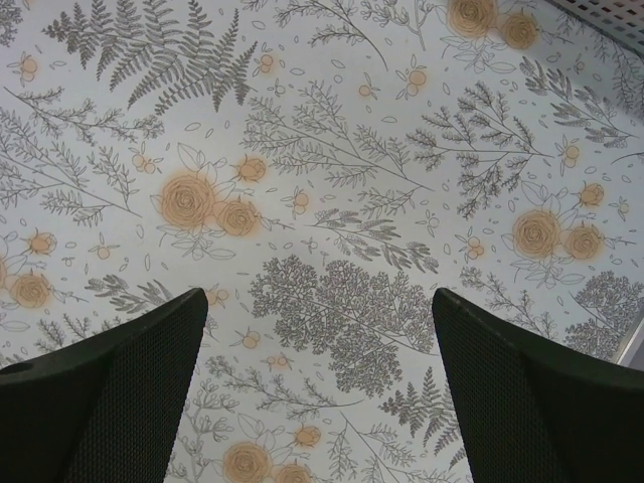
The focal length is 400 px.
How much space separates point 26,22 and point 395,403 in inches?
16.11

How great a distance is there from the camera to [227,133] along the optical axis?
303 millimetres

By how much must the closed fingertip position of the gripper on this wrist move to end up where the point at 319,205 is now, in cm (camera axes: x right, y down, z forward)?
(-0.1, -5.1, 16.1)

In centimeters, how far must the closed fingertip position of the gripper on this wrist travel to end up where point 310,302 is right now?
16.9

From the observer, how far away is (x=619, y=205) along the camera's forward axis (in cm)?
31.9

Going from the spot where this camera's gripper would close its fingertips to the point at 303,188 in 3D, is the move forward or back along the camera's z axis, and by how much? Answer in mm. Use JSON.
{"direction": "forward", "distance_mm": 160}

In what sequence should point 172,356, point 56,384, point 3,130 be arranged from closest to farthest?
1. point 56,384
2. point 172,356
3. point 3,130

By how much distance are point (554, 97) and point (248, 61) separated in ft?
0.797

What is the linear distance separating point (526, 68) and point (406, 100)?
0.326 feet

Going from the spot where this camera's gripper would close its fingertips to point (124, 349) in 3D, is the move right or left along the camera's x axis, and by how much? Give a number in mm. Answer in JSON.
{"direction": "left", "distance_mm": 43}

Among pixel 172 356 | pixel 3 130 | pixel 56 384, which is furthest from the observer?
pixel 3 130

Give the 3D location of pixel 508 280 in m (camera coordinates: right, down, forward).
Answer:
(0.152, 0.028, 0.321)

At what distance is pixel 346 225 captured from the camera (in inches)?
12.30

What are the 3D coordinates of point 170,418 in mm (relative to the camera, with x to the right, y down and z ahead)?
(-44, 50, 114)

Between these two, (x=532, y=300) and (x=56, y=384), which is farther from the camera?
(x=532, y=300)

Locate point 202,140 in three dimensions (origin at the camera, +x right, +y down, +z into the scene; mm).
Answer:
(-92, -81, 303)

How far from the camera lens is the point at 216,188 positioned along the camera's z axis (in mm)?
306

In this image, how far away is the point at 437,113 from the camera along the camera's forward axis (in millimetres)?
308

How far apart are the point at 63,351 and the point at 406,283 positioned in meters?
0.261

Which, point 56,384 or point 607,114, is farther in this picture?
point 607,114

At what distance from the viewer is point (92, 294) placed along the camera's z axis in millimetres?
309

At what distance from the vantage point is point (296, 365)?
1.048ft

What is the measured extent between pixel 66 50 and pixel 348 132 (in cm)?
22.1

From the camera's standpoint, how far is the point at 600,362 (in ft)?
0.262

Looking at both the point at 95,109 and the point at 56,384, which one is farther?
the point at 95,109

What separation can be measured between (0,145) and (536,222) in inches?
16.66

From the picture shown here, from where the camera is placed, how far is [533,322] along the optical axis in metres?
0.324
